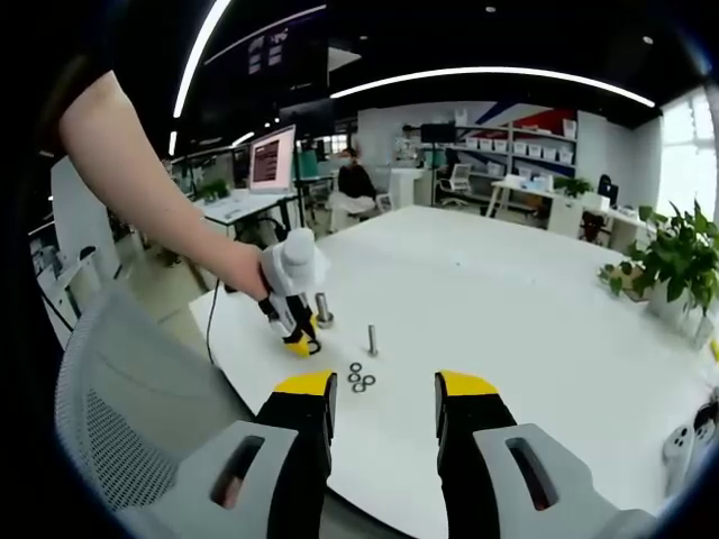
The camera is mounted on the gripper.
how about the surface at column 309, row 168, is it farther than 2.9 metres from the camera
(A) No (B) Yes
A
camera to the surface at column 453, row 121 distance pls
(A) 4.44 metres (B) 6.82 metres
A
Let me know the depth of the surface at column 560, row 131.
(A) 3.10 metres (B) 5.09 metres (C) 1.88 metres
A
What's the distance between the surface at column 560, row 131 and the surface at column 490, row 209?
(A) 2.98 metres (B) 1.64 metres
A
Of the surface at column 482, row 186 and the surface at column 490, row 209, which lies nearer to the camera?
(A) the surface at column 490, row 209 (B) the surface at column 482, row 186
A
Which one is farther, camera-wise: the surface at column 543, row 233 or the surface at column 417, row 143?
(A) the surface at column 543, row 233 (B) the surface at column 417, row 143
B
